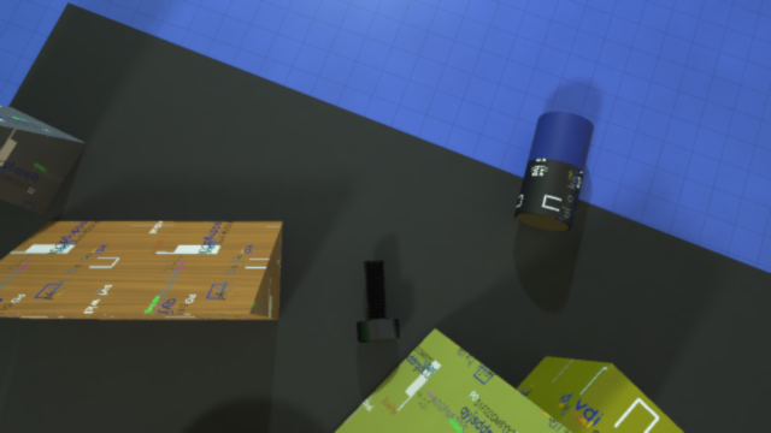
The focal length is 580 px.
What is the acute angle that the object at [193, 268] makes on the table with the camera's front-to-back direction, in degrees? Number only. 86
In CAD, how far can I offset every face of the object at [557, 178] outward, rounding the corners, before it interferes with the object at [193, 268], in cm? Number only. 10.9
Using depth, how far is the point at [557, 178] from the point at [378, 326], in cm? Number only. 10.2
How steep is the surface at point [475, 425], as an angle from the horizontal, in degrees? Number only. 62
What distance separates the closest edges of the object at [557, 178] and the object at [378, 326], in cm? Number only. 6.4
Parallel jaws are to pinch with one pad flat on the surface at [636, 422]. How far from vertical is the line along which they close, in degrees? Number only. 0
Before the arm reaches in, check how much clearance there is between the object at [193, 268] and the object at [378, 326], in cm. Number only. 3.6
